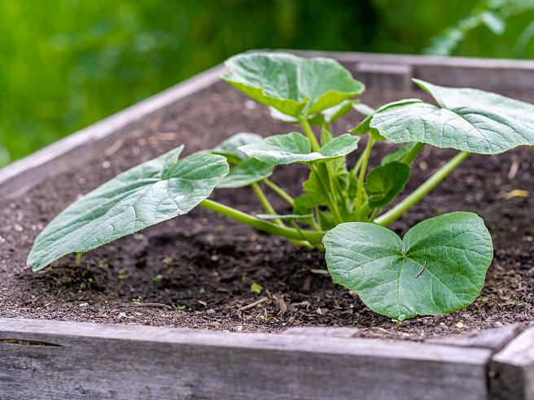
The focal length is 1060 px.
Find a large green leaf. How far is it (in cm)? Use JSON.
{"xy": [481, 123], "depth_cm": 103.8}
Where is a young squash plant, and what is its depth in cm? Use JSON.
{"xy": [332, 186], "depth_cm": 113.8}
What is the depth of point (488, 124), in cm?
103.5
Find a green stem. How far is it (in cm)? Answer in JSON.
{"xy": [262, 223], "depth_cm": 114.3}
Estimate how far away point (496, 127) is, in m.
1.03
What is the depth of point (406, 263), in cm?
102.6
